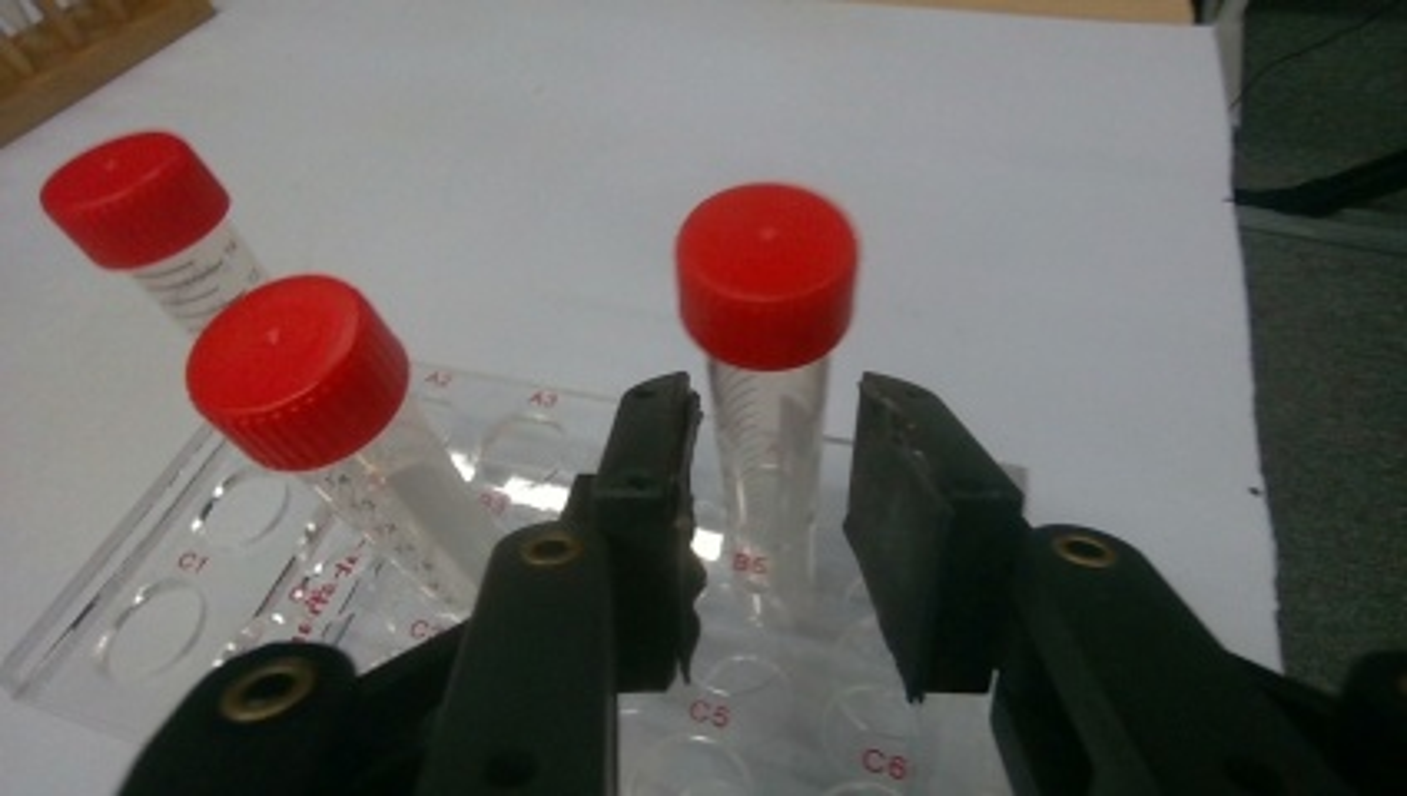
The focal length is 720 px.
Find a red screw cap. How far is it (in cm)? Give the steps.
Location: (134, 197)
Endpoints: (74, 240), (198, 158)
Size in pixels = sqrt((198 - 74)^2 + (240 - 158)^2) = 149 px
True size: about 2.0 cm
Depth = focal length * true size / size in pixels = 720 * 2.0 / 149 = 9.7 cm
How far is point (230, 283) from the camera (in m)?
0.117
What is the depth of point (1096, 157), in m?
0.279
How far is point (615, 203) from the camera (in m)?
0.290
